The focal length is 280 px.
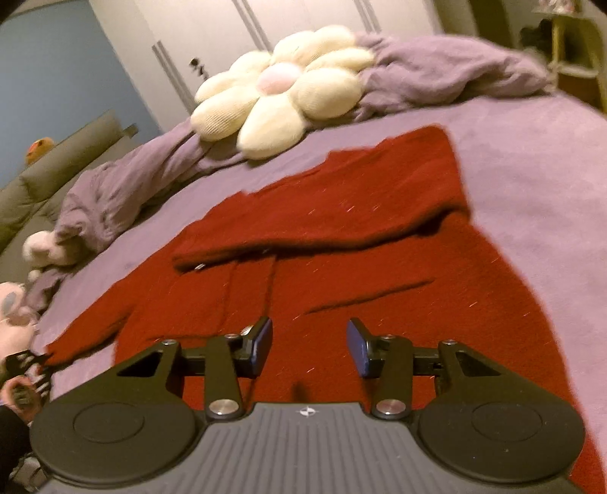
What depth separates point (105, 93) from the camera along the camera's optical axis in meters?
1.604

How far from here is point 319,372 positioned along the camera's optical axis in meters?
0.187

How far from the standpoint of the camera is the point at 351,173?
354 millimetres

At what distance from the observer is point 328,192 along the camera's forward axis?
360mm

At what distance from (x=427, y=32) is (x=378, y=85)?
1.653 metres

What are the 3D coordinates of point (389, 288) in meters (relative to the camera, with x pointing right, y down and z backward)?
(0.063, 0.024, -0.213)

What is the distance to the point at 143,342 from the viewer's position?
0.281 m

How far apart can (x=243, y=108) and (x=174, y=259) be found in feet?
1.543

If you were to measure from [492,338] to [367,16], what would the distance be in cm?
215.9

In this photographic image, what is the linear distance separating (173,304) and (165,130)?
100.10 inches

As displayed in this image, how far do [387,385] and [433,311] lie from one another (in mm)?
135

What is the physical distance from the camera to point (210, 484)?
0.034m

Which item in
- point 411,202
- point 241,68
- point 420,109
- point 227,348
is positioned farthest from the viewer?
point 241,68

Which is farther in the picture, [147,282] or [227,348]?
[147,282]

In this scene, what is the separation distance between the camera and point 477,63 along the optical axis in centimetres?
36.7

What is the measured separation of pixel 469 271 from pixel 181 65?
99.80 inches

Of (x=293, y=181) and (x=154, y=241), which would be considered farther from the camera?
(x=154, y=241)

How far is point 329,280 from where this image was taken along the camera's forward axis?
0.248 meters

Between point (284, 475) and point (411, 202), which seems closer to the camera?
point (284, 475)

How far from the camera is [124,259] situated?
585 mm

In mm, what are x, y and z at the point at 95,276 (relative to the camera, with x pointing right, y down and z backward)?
(-592, 53, -623)

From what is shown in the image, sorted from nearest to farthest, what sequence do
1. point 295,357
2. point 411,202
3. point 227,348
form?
point 227,348 < point 295,357 < point 411,202

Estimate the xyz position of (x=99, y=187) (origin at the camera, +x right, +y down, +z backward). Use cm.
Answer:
(-71.4, -23.7, -75.4)
